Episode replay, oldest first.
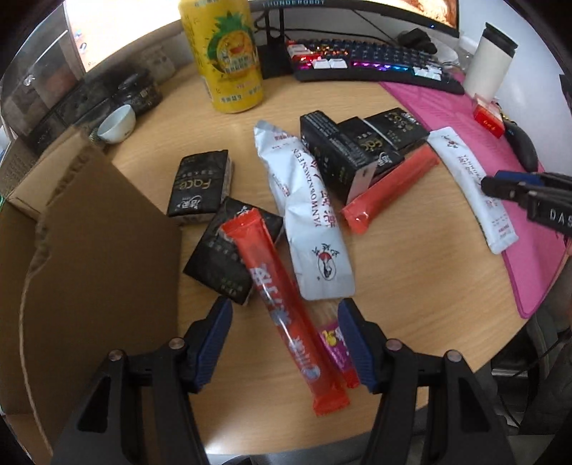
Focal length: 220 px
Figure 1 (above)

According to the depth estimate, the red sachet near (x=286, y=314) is 11 centimeters from the camera.
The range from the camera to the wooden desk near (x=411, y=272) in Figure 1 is 14 centimeters.
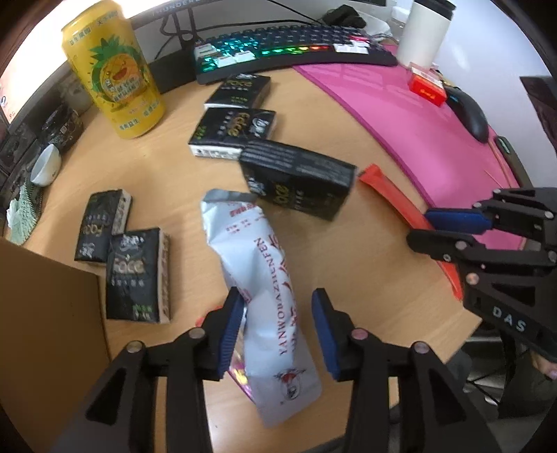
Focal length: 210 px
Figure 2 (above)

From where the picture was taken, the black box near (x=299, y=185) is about 11 centimeters away.
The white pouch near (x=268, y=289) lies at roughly 10 centimeters from the camera.
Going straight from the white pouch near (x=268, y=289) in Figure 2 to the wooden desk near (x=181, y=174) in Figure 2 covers 12 centimeters.
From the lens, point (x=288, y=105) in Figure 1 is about 21 centimeters away.
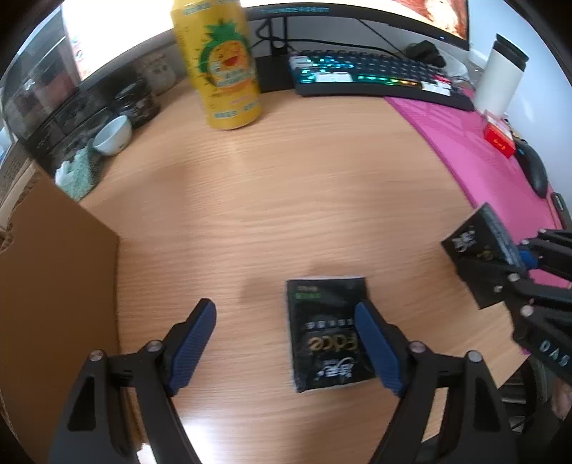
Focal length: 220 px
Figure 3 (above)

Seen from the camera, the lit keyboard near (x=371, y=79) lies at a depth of 20 centimeters.
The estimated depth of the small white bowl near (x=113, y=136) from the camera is 18 centimeters.
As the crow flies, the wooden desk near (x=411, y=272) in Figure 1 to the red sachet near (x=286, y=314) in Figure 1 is 9 centimeters.
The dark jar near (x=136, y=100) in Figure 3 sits 20 centimeters from the camera.
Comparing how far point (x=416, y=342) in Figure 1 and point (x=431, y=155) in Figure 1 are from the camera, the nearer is point (x=416, y=342) in Figure 1.
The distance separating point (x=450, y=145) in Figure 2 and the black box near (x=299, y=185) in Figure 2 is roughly 21 centimeters.
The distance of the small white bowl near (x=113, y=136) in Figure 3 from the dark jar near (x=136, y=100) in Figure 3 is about 6 centimeters.
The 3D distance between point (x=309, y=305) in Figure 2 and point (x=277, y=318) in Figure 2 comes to 4 centimeters.
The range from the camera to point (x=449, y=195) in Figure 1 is 16 centimeters.
